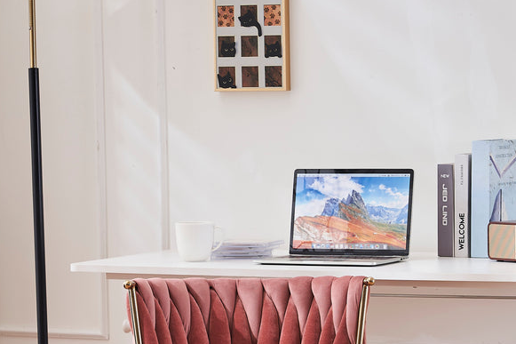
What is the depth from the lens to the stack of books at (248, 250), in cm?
366.0
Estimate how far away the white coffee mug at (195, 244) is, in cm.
357.4
